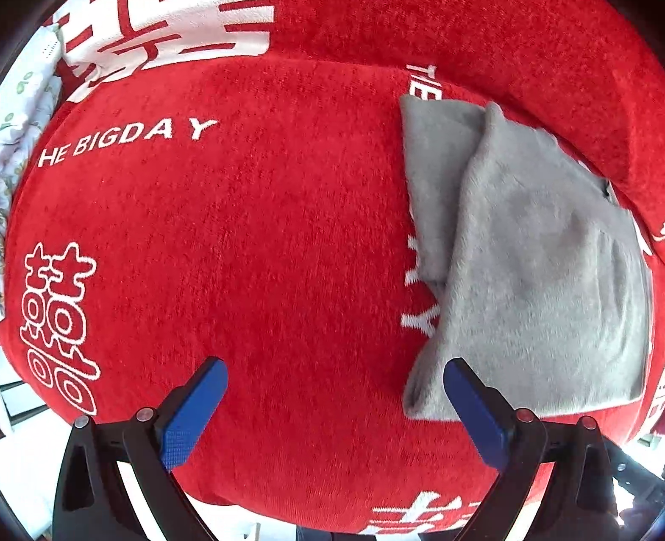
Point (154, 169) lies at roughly 172 mm from the camera.
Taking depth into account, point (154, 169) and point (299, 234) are 142 mm apart.
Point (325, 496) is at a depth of 152 mm.
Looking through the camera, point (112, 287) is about 155 mm away.
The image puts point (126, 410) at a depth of 148 mm.
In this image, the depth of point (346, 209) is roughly 179 mm.
